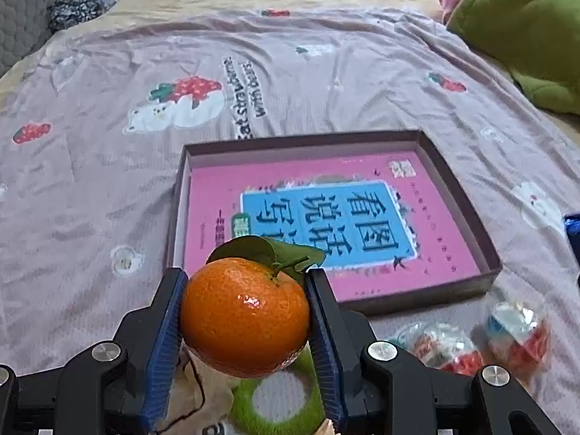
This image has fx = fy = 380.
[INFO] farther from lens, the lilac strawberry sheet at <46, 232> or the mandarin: The lilac strawberry sheet.
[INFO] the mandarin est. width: 36 millimeters.
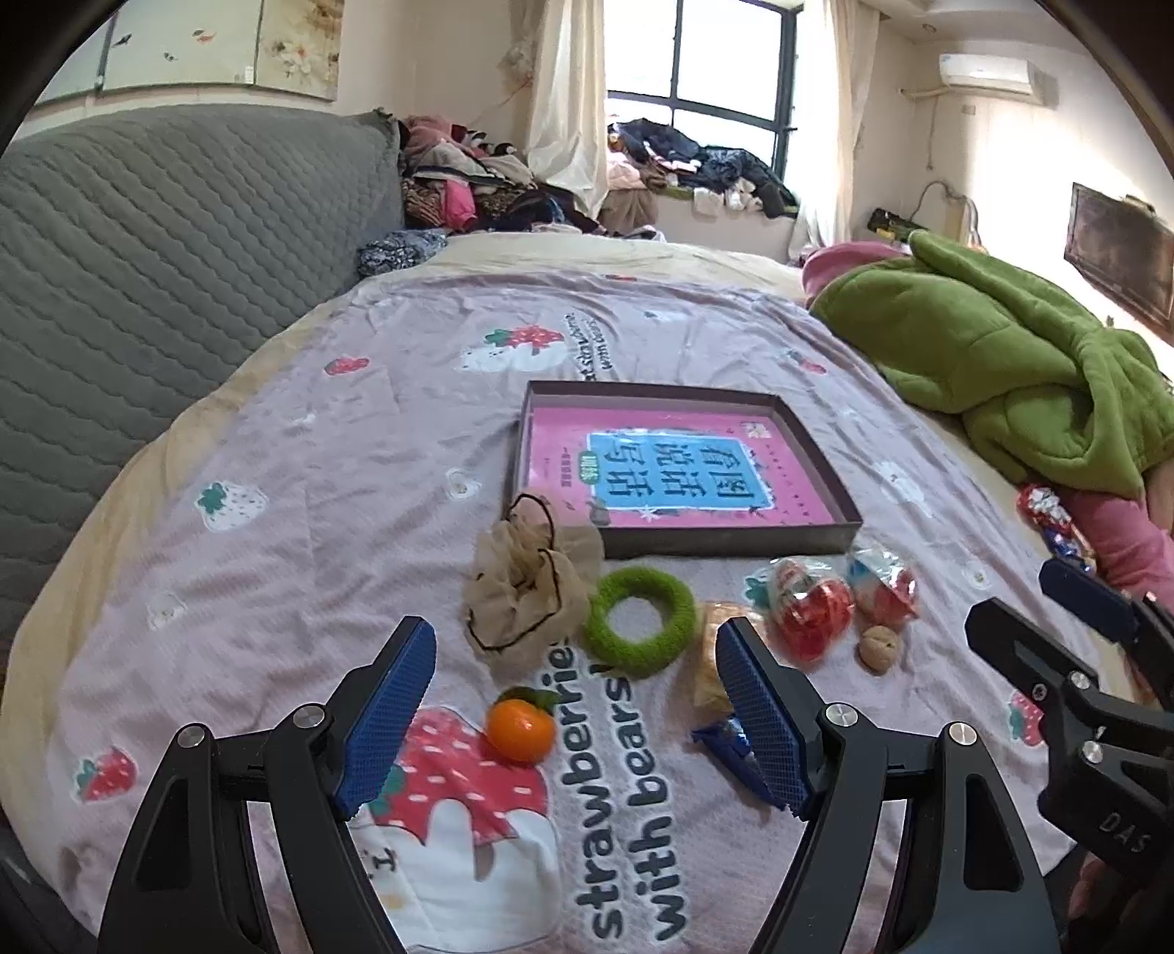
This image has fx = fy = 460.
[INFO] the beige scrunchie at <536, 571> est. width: 78 millimeters.
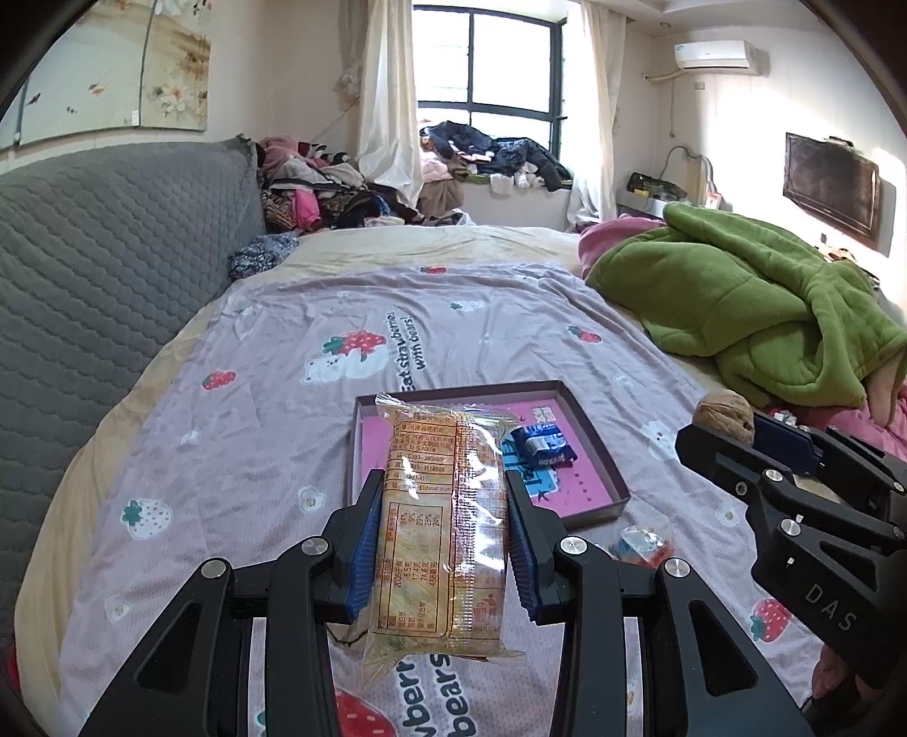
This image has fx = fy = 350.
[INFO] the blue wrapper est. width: 61 millimeters.
